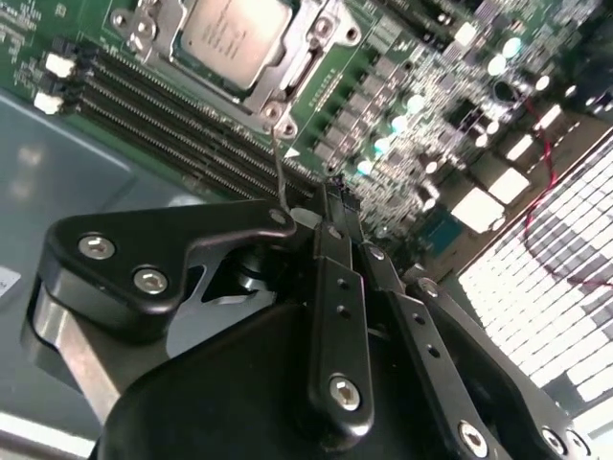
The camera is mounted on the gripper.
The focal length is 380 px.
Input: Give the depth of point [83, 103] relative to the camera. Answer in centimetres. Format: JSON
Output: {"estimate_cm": 19.4}
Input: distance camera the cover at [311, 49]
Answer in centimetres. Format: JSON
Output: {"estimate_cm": 18.1}
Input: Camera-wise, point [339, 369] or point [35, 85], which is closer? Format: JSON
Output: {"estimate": "point [339, 369]"}
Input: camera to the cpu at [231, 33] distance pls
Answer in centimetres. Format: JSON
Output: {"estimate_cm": 17.4}
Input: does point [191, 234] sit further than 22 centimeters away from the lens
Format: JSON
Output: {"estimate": false}
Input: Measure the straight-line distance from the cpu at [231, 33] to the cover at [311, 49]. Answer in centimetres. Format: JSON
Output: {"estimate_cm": 3.8}
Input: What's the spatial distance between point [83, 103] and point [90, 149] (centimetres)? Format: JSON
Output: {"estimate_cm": 2.4}
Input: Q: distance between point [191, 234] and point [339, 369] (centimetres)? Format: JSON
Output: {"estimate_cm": 4.5}
